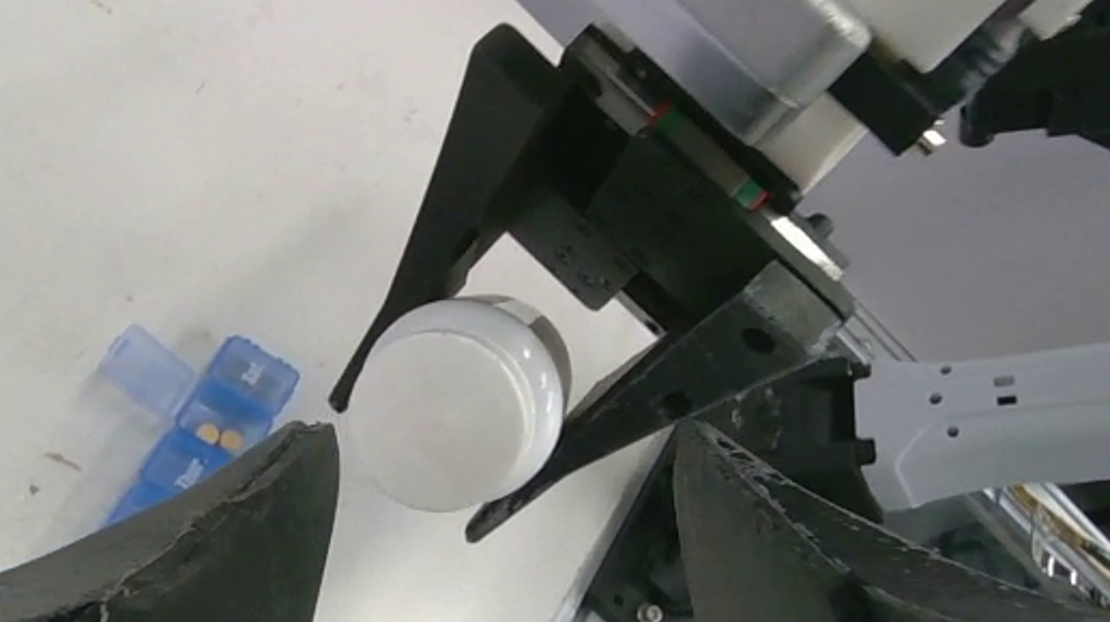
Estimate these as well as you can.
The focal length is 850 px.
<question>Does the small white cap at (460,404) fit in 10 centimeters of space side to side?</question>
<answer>Yes.</answer>
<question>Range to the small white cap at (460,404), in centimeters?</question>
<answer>18.3 centimeters.</answer>
